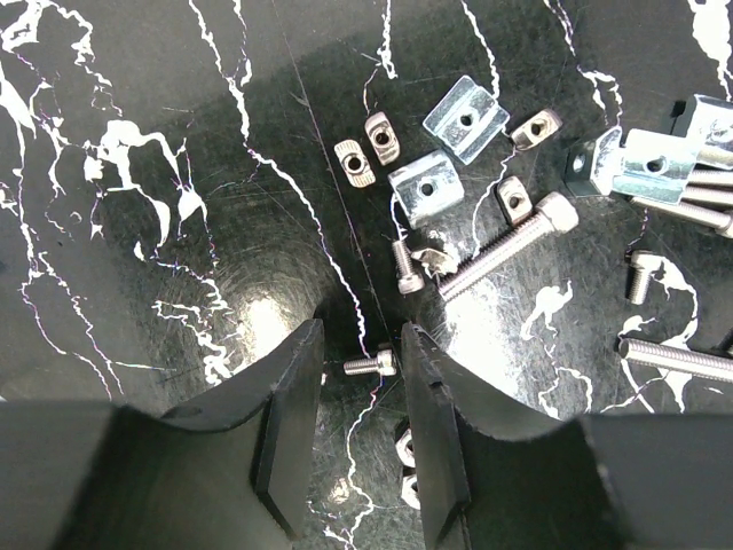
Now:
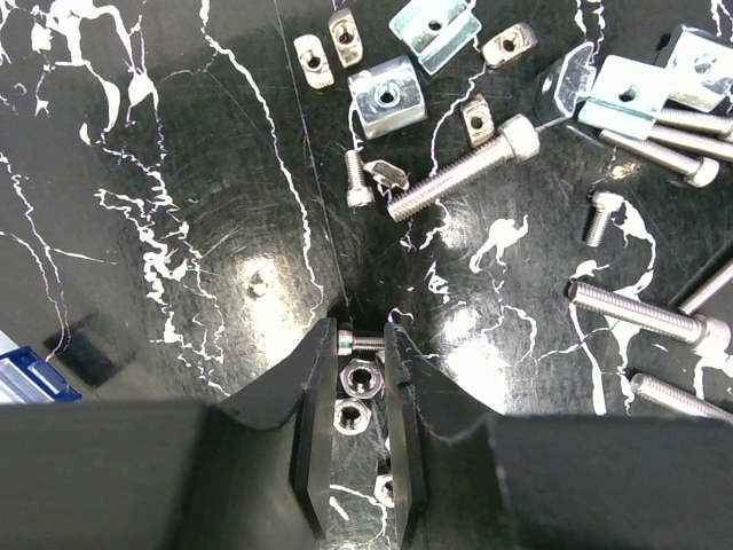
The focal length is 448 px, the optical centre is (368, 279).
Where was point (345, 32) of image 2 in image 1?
[380, 133]
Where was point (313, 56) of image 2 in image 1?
[353, 159]
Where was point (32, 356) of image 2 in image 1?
hidden
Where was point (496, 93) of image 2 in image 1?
[528, 172]
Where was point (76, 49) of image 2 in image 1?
[126, 175]
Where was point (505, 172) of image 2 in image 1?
[545, 243]
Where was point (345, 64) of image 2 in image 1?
[383, 162]
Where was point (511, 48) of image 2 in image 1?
[538, 132]
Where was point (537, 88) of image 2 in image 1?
[566, 164]
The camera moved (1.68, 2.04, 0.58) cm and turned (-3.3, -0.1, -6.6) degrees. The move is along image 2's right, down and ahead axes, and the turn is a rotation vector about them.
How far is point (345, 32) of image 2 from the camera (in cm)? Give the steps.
In image 1: (380, 133)
Lens distortion: small
Without the rotation = (380, 133) rotated by (3.3, 0.1, 6.6) degrees = (400, 106)
Parallax in y = 106 − 32 = 74 px
Pixels from centre = 106 − 279 = -173 px
Depth = (focal length × move down − pixels from centre × move ahead) ÷ parallax = (448 × 2.04 − (-173) × 0.58) ÷ 74 = (913.92 − (-100.34)) ÷ 74 = 1014.26 ÷ 74 = 13.7 cm
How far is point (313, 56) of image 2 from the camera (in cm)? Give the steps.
In image 1: (353, 159)
Lens distortion: small
Without the rotation = (353, 159) rotated by (3.3, 0.1, 6.6) degrees = (369, 130)
Parallax in y = 130 − 56 = 74 px
Pixels from centre = 130 − 279 = -149 px
Depth = (focal length × move down − pixels from centre × move ahead) ÷ parallax = (448 × 2.04 − (-149) × 0.58) ÷ 74 = (913.92 − (-86.42)) ÷ 74 = 1000.34 ÷ 74 = 13.5 cm
